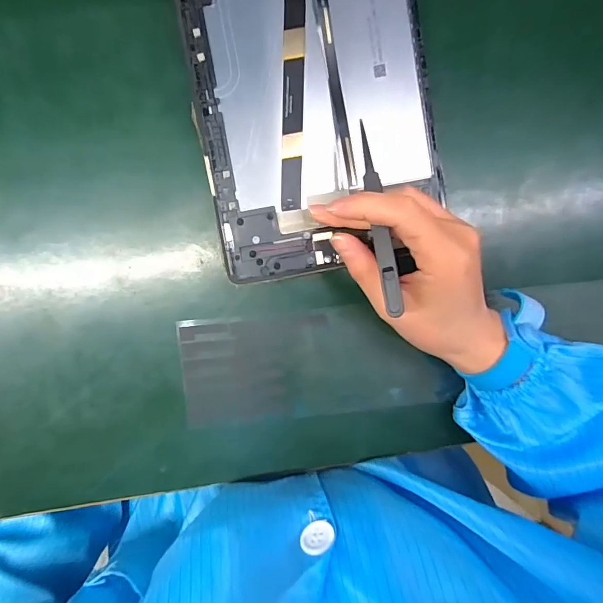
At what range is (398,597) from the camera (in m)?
0.210

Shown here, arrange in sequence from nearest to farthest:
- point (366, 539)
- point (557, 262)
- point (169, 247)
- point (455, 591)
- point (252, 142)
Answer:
point (455, 591) < point (366, 539) < point (252, 142) < point (169, 247) < point (557, 262)

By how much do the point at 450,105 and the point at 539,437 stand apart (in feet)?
0.792

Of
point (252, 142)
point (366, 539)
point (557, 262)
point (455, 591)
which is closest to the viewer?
point (455, 591)

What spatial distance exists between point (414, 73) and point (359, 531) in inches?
11.33

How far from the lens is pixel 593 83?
0.320 meters

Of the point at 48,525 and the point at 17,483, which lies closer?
the point at 17,483

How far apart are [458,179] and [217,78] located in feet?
0.625

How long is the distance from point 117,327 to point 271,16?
0.235 m

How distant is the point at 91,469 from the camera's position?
30.6cm

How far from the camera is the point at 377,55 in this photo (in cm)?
27.6

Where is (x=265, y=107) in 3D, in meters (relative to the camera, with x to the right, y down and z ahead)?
(-0.025, -0.128, 0.269)

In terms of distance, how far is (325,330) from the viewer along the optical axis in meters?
0.313

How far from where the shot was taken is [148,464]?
0.308 meters

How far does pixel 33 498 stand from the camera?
11.71 inches

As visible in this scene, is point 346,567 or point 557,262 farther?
point 557,262

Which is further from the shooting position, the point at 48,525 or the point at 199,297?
the point at 48,525

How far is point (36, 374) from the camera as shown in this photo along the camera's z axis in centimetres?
29.2

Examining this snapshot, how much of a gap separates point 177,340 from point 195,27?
0.210 m

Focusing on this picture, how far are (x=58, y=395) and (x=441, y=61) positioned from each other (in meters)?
0.384

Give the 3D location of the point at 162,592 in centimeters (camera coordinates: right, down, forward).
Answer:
(-7.3, 15.1, 21.2)

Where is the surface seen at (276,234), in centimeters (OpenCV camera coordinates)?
(-1.8, -4.6, 27.8)

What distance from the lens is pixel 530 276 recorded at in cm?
33.3
